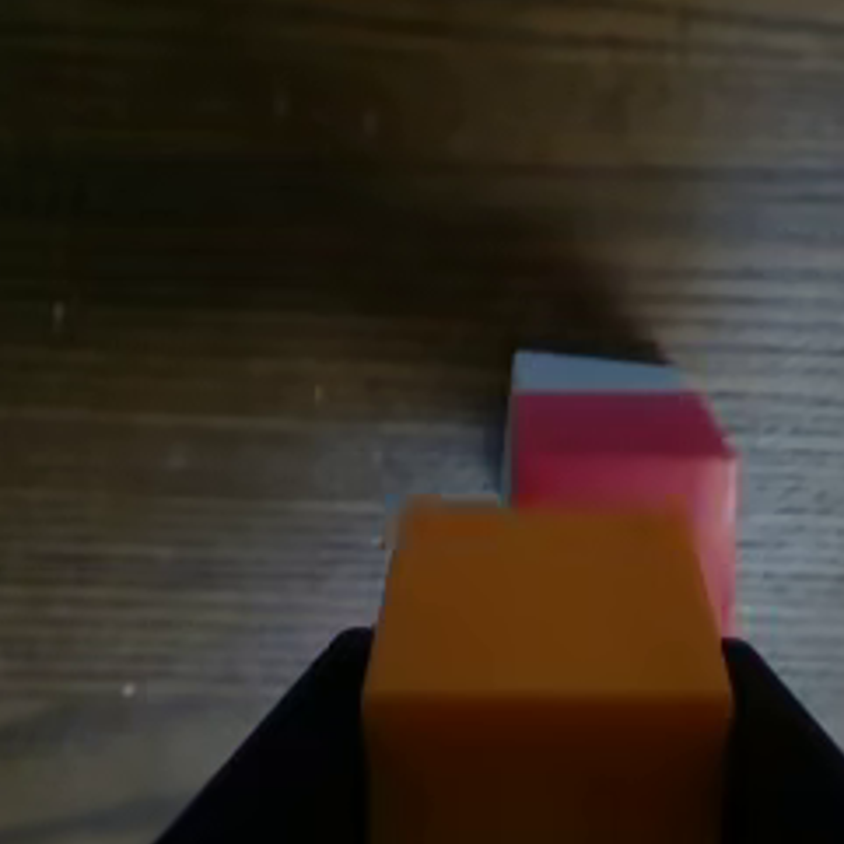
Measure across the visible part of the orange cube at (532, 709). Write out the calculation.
True size ~ 2.5 cm
Opposite edges: (365, 709), (730, 709)
Size in pixels = 730 - 365 = 365 px
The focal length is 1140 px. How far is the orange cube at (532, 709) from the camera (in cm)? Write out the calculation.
Distance from the camera = focal length * true size / size in pixels = 1140 * 2.5 / 365 = 7.8 cm
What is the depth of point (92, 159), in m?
0.171
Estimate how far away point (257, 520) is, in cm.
18.3
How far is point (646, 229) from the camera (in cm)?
17.7
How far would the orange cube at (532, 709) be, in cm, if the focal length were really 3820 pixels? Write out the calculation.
Distance from the camera = focal length * true size / size in pixels = 3820 * 2.5 / 365 = 26.2 cm
